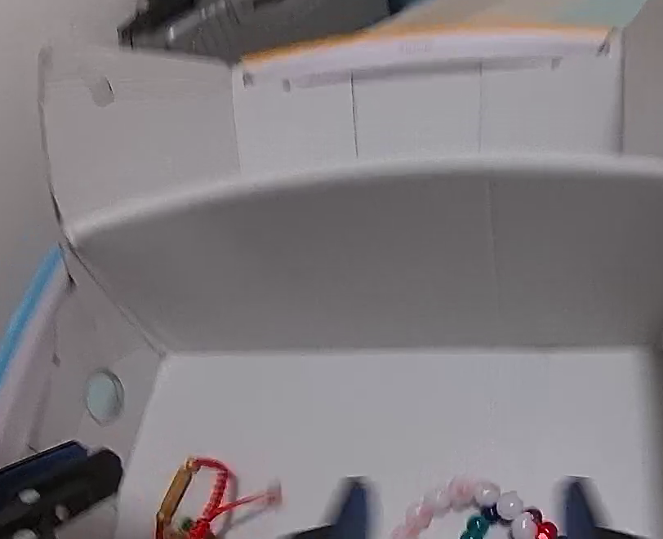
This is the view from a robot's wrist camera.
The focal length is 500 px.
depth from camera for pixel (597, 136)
about 361 mm
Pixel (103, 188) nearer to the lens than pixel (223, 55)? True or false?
true
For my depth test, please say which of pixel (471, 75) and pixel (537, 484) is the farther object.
pixel (471, 75)
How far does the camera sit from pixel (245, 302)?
about 282 mm
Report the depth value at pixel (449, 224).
about 211 mm
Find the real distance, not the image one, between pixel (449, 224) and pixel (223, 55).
about 643 mm
